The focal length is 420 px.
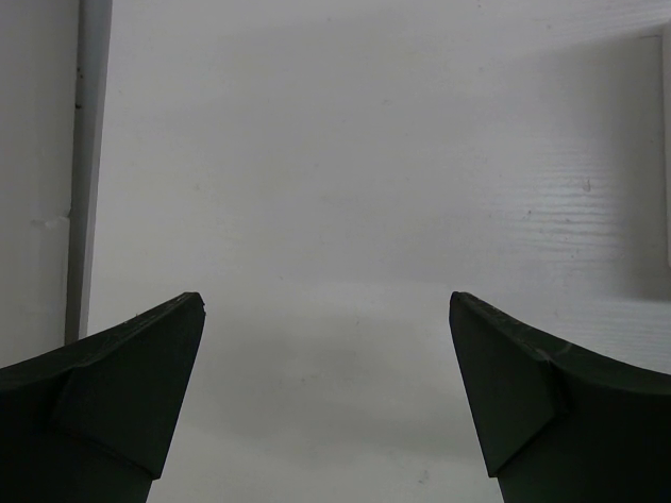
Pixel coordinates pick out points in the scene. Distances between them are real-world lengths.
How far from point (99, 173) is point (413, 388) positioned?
30.8cm

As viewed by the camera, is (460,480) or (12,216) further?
(12,216)

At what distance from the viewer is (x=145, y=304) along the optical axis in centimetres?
33.0

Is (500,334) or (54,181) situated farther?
(54,181)

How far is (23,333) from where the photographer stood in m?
0.390

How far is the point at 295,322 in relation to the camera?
0.942 feet

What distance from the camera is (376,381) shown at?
266 mm

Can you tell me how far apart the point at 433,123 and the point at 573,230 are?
4.16 inches

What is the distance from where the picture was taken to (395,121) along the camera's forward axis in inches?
10.78

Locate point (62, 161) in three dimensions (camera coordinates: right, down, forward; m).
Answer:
(-0.282, -0.093, 0.429)

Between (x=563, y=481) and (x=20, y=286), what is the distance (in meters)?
0.459

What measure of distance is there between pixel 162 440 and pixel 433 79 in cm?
25.0

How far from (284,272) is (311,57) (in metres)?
0.154

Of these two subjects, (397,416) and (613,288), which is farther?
(397,416)

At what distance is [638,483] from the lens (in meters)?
0.060

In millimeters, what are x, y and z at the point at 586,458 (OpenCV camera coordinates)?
(42, 34, 67)

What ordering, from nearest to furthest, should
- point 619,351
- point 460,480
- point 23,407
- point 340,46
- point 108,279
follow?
point 23,407 → point 619,351 → point 460,480 → point 340,46 → point 108,279

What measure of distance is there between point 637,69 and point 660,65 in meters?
0.011

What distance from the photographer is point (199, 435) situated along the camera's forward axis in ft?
1.003

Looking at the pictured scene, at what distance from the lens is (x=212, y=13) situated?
0.328 m

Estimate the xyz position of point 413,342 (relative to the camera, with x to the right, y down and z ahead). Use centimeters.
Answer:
(4.9, 5.7, 26.0)

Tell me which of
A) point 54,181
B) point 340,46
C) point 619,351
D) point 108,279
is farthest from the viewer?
point 54,181

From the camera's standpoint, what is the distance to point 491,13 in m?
0.258
